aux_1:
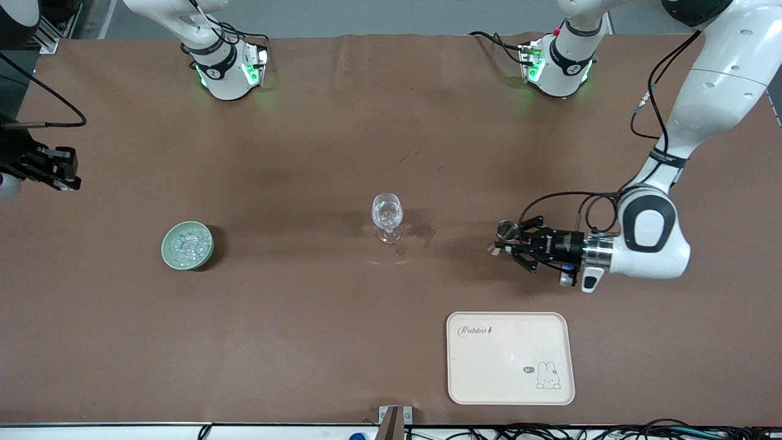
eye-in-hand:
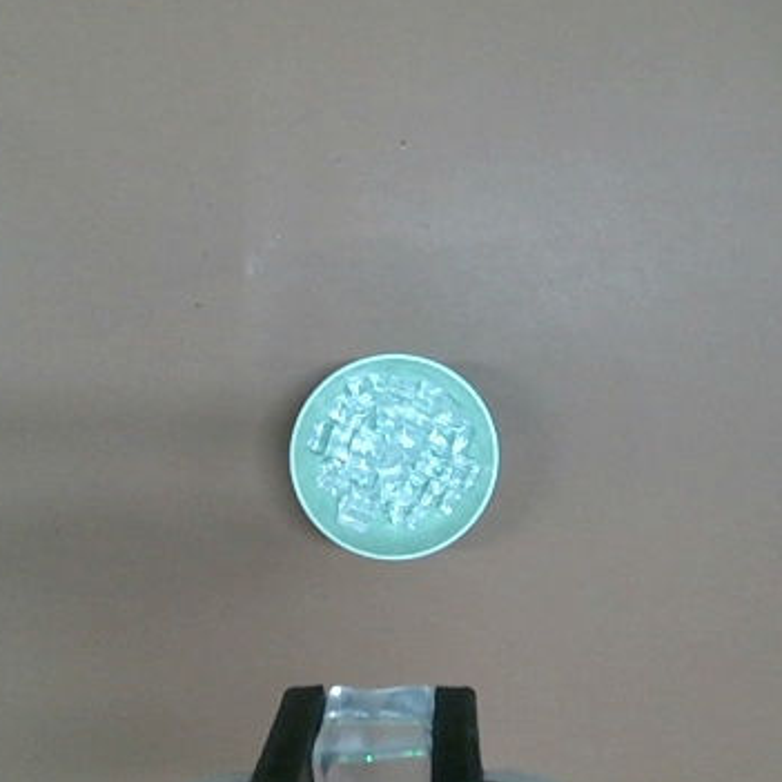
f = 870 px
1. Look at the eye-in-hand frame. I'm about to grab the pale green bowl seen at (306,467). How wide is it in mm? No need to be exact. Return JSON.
{"value_mm": 138}
